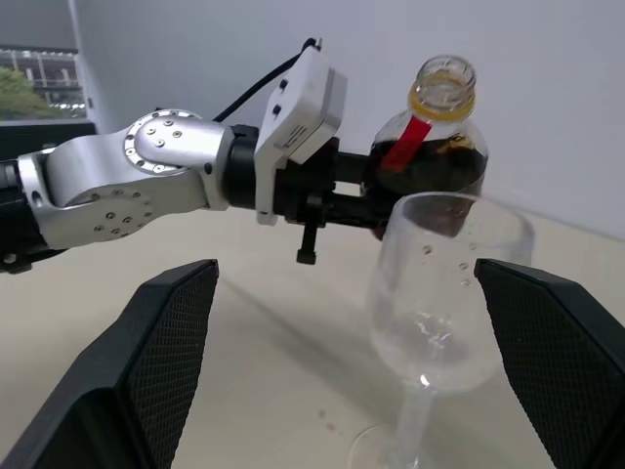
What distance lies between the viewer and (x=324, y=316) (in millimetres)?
381

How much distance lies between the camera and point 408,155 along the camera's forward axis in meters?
0.221

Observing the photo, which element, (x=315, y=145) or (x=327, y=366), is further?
(x=327, y=366)

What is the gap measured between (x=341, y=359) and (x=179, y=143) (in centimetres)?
21.8

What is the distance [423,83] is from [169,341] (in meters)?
0.184

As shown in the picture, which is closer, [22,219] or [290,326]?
[22,219]

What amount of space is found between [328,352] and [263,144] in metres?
0.203

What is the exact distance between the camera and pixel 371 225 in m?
0.261

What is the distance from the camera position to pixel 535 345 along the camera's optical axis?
77 millimetres

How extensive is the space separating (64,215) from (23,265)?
0.054m

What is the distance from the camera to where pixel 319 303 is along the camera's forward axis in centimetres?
39.9

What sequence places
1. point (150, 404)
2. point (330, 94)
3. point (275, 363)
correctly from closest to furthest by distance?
1. point (150, 404)
2. point (330, 94)
3. point (275, 363)

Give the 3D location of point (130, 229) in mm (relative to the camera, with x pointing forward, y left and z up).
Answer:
(261, 120, 4)

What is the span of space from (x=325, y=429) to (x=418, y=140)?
0.204 m

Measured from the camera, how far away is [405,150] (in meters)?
0.220

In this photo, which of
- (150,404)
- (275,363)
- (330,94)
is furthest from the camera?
(275,363)

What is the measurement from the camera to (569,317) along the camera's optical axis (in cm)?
6.8

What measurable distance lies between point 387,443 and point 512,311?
0.215 meters

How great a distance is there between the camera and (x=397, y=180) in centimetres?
23.1

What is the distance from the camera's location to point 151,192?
0.792ft

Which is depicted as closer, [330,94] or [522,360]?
[522,360]

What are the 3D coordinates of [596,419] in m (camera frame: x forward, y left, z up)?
(0.061, -0.047, -0.030)

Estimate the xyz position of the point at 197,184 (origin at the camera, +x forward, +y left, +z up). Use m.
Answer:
(0.247, 0.070, 0.032)
